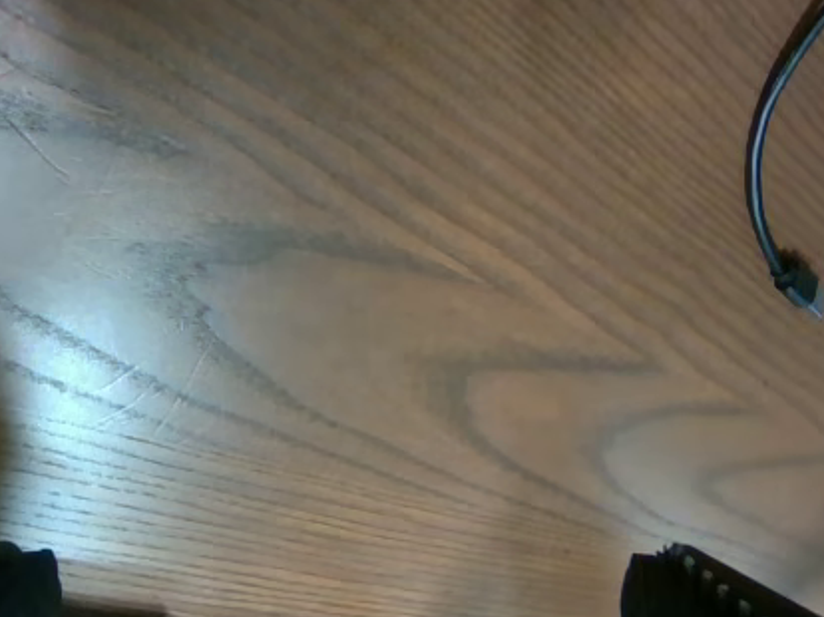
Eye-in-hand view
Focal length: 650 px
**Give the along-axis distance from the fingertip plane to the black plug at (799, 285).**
0.186 meters

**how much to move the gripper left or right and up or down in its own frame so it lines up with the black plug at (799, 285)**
0.192 meters right, 0.021 meters down

